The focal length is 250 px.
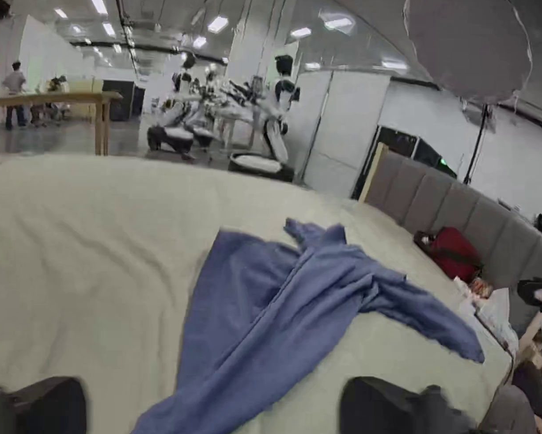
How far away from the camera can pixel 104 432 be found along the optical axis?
0.352 feet

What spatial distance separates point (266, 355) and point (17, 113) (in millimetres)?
6949

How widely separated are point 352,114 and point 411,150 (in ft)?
5.332

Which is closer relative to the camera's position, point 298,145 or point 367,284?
point 367,284

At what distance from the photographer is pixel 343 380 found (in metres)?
0.247

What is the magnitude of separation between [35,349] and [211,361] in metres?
0.178

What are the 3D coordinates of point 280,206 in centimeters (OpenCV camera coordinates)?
(3.2, -3.3, 80.7)

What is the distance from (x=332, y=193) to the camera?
3276 millimetres

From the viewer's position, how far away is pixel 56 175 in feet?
1.759

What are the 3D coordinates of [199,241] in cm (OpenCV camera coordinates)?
(-12.6, 4.2, 43.3)

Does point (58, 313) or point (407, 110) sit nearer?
point (58, 313)

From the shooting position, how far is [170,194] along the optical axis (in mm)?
615

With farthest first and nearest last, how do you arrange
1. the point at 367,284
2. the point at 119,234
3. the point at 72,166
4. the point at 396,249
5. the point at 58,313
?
the point at 396,249
the point at 72,166
the point at 367,284
the point at 119,234
the point at 58,313

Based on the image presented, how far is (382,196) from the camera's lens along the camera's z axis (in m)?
1.361

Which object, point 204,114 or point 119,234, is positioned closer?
point 119,234

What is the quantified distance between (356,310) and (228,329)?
22.2 centimetres

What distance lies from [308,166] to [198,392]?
3.713 meters

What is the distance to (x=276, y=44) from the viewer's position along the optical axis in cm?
527.5

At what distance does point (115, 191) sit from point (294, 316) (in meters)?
0.509

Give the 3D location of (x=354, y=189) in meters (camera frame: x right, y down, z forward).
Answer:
(1.081, -0.374, 3.181)

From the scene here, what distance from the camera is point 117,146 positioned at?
11.256 feet

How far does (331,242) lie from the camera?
0.589 metres

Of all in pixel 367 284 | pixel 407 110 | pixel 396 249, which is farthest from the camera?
pixel 407 110
